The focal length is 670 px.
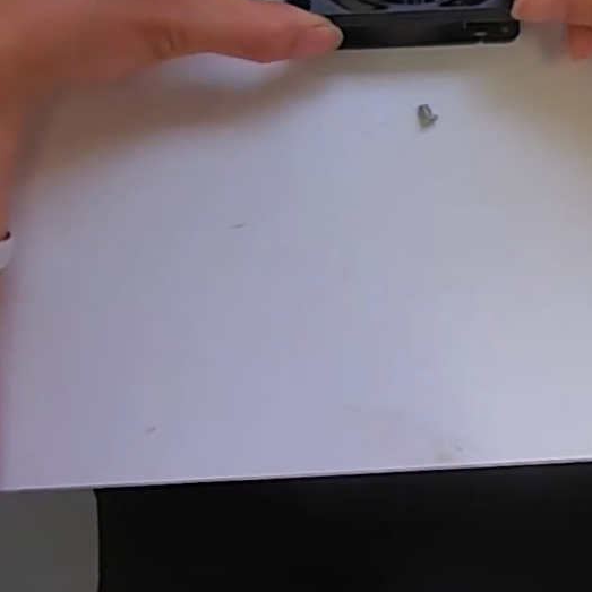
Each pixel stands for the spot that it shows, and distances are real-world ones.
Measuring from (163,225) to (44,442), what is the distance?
93 mm

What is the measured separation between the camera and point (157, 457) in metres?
0.260

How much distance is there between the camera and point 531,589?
42.1 cm

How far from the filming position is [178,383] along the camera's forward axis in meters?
0.263

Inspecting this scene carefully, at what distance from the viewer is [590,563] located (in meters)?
0.422

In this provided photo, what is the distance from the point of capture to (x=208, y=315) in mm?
264

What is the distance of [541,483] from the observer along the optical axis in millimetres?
442

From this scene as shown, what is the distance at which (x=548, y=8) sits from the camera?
21.7cm

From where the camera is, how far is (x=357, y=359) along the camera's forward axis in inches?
10.28

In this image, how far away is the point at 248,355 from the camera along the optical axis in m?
0.265

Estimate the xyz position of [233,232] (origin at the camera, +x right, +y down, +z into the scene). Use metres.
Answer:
(-0.025, -0.026, 0.264)

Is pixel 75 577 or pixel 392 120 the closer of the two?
pixel 392 120

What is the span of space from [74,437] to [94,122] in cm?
12.0

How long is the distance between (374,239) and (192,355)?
85 millimetres

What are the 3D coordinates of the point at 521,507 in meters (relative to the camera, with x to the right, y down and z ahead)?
(0.143, 0.133, 0.437)

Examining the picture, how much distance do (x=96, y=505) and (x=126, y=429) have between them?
282 mm

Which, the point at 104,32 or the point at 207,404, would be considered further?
the point at 207,404

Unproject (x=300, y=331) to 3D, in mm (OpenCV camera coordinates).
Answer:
(2, 13, 263)

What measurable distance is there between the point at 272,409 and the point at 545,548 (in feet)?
0.844

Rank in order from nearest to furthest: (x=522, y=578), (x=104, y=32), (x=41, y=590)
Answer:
(x=104, y=32) < (x=522, y=578) < (x=41, y=590)

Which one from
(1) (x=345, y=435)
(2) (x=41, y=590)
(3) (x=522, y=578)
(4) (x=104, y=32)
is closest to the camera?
(4) (x=104, y=32)

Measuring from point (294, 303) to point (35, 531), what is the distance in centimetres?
30.8

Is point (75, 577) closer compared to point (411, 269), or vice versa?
point (411, 269)
